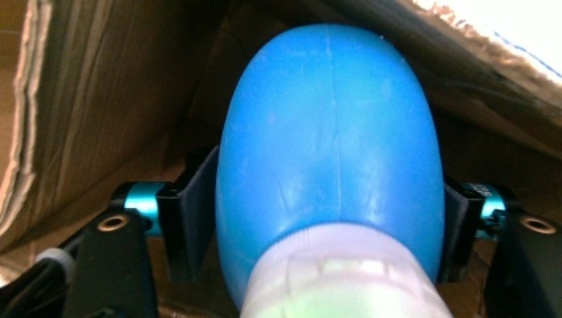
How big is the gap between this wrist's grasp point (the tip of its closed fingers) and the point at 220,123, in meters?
0.126

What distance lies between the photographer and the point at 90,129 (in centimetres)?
8.4

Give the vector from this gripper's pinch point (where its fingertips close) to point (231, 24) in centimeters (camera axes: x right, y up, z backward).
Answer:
(-4.3, 9.9, -8.1)

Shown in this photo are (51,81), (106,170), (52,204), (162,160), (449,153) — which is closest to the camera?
(51,81)

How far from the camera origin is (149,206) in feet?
0.242

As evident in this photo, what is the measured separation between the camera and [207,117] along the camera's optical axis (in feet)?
0.715

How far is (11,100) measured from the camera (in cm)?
13.1

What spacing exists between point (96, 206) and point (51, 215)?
1.5 cm

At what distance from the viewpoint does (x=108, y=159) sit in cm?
10.7

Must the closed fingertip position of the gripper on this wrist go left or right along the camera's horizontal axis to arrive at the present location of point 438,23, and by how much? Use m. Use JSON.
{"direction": "right", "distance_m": 0.019}

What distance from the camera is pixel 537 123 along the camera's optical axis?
0.235 feet

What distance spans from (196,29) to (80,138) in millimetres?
91

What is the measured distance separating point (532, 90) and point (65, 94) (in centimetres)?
9.9

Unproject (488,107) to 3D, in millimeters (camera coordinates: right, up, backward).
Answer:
(64, 16, -89)

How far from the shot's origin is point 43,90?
0.057 metres

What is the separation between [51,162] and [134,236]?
0.100 ft

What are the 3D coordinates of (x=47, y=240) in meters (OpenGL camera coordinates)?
(-0.062, -0.022, -0.075)

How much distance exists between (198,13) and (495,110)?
0.131 m

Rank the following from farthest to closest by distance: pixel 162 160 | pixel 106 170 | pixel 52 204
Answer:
pixel 162 160
pixel 106 170
pixel 52 204

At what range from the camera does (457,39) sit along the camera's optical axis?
0.052 m

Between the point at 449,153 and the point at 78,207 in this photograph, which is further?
the point at 449,153

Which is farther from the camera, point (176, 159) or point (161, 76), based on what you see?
point (176, 159)

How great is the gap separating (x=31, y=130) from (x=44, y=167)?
0.014 meters

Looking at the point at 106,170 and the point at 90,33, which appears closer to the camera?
the point at 90,33

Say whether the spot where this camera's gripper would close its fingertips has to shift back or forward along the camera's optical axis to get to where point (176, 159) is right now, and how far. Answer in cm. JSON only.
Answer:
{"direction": "forward", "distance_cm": 4.3}

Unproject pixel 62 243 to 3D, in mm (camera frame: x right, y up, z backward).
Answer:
(-52, -20, -68)

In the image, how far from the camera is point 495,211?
0.252 ft
